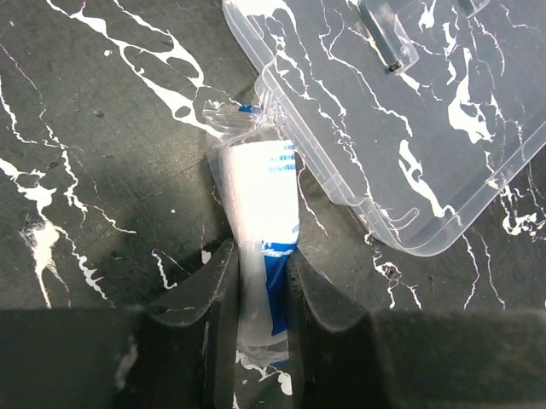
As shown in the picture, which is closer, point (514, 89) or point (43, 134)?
point (43, 134)

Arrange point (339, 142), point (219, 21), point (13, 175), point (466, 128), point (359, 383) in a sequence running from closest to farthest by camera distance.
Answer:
point (359, 383)
point (13, 175)
point (219, 21)
point (339, 142)
point (466, 128)

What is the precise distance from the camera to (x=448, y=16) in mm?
194

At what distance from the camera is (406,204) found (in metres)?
0.19

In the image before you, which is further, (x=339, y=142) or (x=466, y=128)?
(x=466, y=128)

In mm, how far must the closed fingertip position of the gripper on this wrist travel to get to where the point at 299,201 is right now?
33

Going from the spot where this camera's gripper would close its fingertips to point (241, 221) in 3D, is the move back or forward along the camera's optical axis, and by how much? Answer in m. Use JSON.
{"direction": "back", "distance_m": 0.021}

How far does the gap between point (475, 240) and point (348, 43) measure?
0.460ft

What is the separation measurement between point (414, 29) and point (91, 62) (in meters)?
0.17

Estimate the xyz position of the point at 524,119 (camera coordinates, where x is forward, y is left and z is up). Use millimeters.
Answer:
(215, -168, 57)

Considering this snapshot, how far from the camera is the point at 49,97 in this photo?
0.13 metres

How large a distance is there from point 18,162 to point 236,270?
0.309ft

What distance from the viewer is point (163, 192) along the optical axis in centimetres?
14.5

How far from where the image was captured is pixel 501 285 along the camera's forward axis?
212 millimetres

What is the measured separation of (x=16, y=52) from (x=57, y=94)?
20 millimetres

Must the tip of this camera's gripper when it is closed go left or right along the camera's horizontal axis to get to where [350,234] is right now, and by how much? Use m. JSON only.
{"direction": "right", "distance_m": 0.045}

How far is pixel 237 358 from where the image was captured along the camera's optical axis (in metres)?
0.16

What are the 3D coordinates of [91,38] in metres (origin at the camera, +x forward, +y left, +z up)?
(0.135, 0.072, 0.069)

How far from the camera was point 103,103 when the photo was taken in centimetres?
13.7

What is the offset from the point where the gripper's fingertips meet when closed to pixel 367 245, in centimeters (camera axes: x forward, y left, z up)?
(3.0, -5.5, -0.2)

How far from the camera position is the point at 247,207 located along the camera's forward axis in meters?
0.13

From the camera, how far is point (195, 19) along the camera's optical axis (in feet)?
0.49

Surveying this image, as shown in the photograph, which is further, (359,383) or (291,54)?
(291,54)

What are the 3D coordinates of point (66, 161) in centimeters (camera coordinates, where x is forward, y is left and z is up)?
(13.3, 8.0, 1.8)

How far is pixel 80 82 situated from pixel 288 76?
0.300 feet

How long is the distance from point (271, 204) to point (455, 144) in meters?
0.14

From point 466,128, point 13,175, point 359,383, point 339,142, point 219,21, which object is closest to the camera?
point 359,383
